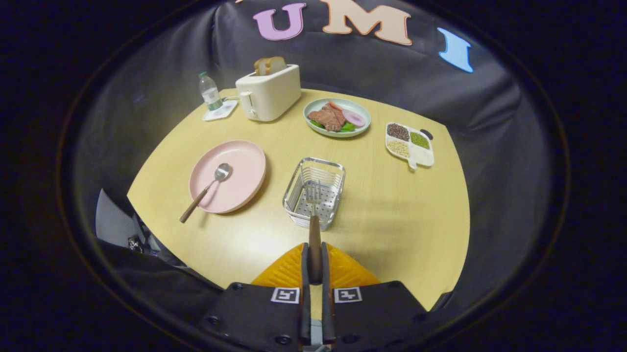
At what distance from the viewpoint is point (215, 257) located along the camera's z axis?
0.247 m

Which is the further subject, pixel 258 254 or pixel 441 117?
pixel 441 117

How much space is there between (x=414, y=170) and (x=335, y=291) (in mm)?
407

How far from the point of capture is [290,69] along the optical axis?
355mm

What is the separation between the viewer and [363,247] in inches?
10.83

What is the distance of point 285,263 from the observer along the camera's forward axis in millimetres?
102

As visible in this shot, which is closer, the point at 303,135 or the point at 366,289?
the point at 366,289

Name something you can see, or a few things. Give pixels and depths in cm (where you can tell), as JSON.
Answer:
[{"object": "wire cutlery holder", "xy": [328, 196]}, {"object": "spoon", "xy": [208, 188], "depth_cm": 31.2}, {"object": "fork", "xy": [314, 215]}, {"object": "counter", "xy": [392, 210], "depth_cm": 31.6}, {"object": "pink plate", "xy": [245, 166], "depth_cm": 36.3}]

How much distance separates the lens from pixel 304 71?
1.826 feet

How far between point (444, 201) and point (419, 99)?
487 millimetres

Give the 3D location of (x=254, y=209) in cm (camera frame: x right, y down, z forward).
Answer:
(-13.0, 6.5, 31.6)

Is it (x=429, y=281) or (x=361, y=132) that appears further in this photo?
(x=361, y=132)

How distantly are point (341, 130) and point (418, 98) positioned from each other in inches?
17.17

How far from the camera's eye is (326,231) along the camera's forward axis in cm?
29.5

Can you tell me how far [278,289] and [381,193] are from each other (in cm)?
32.1

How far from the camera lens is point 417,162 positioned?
363 millimetres

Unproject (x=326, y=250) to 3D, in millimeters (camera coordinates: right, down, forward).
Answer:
(8, 66, 123)

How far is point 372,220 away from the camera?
306mm
